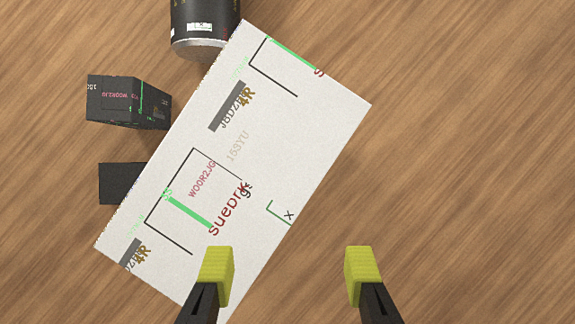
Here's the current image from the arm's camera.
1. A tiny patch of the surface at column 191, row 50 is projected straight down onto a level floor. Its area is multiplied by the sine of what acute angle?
0°
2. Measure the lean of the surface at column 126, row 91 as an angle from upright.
90°
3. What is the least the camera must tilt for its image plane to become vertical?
89°
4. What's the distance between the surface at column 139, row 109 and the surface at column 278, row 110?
18cm
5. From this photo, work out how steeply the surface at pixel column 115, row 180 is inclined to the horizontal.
0°
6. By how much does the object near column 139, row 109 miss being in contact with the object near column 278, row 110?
7cm
